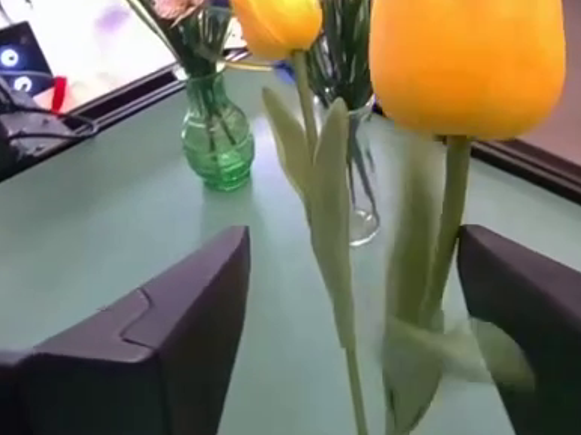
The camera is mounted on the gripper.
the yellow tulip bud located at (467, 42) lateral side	right
